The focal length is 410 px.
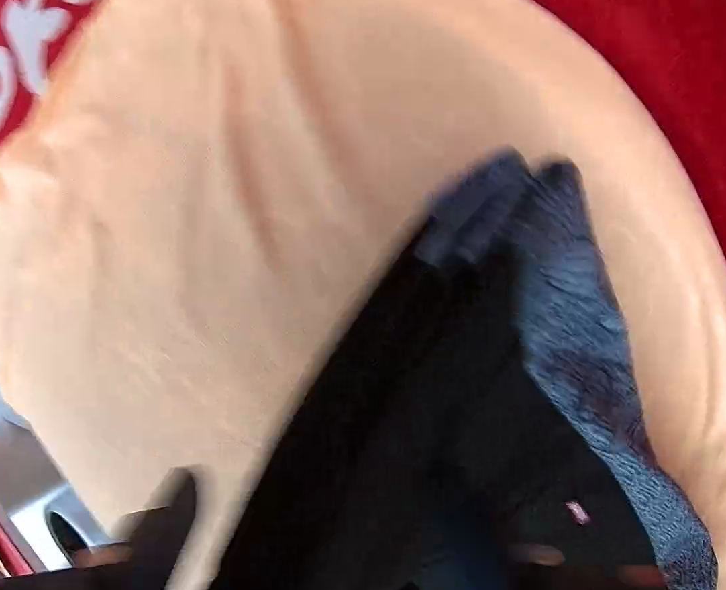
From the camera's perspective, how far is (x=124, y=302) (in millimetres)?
215

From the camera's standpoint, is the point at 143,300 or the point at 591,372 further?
the point at 143,300

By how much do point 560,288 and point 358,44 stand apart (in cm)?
13.5

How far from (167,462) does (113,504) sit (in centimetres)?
9.4

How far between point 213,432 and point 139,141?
172 millimetres

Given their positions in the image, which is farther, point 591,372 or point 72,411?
point 72,411

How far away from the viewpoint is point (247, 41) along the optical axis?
0.587 ft

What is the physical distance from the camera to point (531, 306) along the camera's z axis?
143mm

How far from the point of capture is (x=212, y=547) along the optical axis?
8.88 inches

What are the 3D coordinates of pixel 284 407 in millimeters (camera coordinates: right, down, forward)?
(-38, 55, 197)

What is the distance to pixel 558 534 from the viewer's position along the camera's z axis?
15.4cm

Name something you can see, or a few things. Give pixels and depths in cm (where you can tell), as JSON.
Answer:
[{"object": "cream cloth", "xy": [225, 178], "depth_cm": 19.0}, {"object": "pants", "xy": [427, 414]}]

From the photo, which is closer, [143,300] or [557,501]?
[557,501]

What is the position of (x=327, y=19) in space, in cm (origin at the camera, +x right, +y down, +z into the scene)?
(-1.3, -13.4, 16.8)

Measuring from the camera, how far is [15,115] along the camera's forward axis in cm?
22.2

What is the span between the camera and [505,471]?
0.512 feet

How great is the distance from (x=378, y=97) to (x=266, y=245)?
8.5 cm

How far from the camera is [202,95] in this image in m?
0.188
